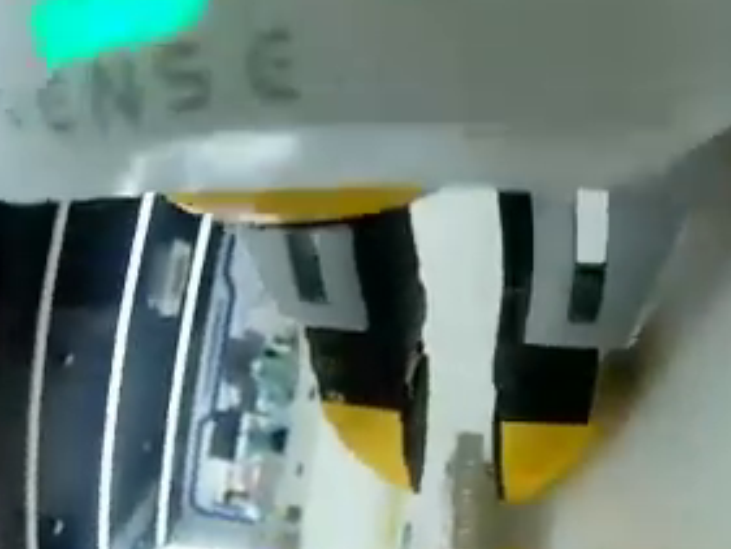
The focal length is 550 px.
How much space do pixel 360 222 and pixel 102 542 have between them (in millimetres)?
5356

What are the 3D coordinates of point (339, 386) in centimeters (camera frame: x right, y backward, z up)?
(-0.6, -12.3, -2.5)

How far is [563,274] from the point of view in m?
0.095

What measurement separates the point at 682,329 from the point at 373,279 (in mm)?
65

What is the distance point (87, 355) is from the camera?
3898mm

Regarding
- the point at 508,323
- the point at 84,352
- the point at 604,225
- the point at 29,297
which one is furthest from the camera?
the point at 84,352

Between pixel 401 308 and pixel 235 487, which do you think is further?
pixel 235 487

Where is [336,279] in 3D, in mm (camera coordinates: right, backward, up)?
(-6, -108, -1)

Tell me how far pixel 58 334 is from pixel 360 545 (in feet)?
12.371

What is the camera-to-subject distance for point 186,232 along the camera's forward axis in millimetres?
5058

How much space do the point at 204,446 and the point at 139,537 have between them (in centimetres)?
119.4

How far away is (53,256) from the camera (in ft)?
10.867

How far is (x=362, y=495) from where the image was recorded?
43.5 centimetres

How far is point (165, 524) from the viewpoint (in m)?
4.996

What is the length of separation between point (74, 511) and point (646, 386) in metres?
4.829

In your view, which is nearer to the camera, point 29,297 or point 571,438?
point 571,438

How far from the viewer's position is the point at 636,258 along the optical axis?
0.089 meters

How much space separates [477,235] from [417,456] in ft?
0.478

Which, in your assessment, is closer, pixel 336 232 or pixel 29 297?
pixel 336 232

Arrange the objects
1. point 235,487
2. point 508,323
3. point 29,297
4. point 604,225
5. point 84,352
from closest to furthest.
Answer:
point 604,225
point 508,323
point 29,297
point 84,352
point 235,487

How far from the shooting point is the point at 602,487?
11.5cm

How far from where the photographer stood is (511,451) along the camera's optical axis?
121 millimetres

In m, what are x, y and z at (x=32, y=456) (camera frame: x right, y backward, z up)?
(-2.325, -3.175, -1.217)
